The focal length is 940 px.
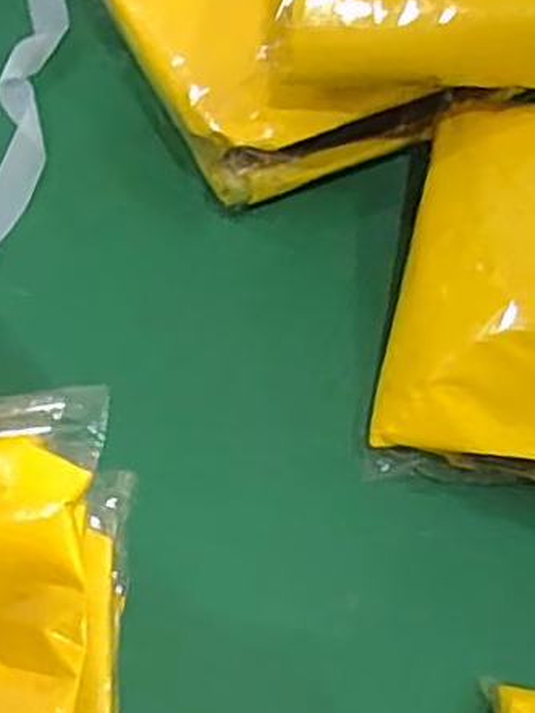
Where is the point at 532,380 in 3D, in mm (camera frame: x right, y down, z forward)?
(151, 13, 578)

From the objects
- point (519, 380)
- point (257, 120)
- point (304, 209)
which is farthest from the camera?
point (304, 209)

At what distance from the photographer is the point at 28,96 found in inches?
27.78

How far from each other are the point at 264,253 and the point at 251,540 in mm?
213

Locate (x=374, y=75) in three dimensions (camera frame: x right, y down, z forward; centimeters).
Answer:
(6.7, -18.3, 61.3)

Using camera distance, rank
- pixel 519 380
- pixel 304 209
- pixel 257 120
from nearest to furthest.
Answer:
pixel 519 380, pixel 257 120, pixel 304 209

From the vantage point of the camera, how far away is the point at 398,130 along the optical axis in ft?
2.234

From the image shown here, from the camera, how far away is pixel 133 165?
0.716m

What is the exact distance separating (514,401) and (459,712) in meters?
0.178

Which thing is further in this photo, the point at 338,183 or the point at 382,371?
the point at 338,183

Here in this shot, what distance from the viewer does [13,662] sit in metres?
0.336

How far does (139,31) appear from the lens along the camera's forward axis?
2.253 feet

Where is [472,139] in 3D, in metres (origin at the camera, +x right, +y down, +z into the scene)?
(0.137, -0.149, 0.660)

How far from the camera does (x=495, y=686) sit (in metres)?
0.559

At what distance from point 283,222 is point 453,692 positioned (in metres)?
0.338

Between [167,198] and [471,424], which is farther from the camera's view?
[167,198]

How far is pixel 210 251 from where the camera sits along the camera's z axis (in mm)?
698

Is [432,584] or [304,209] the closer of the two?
[432,584]

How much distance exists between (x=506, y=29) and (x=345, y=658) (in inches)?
15.40

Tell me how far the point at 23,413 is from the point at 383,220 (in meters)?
0.392

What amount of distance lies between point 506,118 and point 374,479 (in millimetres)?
262

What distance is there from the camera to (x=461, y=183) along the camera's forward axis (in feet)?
2.093

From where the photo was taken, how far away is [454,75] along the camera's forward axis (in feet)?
2.036
